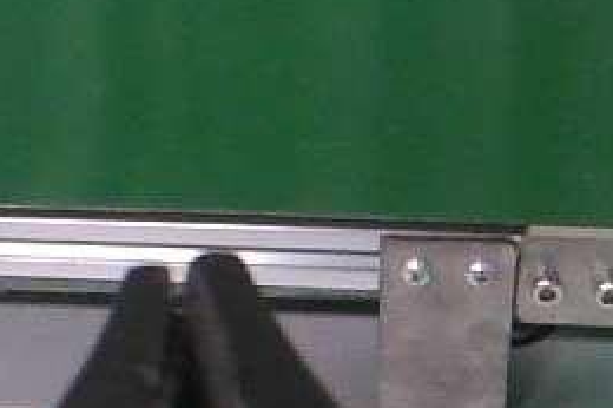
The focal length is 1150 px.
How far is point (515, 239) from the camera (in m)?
0.284
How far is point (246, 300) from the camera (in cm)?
10.3
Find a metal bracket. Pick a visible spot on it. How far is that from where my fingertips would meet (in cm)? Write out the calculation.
Where the fingertips would meet: at (197, 348), depth ~ 11.7 cm
Metal bracket: at (446, 284), depth ~ 29.0 cm
Forward = object depth - fingertip depth = 29.0 - 11.7 = 17.3 cm
Right of the fingertips ~ 6.3 cm
Down from the fingertips ~ 3.1 cm
Distance = sqrt(forward**2 + right**2 + down**2) = sqrt(17.3**2 + 6.3**2 + 3.1**2) = 18.7 cm
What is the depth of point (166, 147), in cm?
32.5
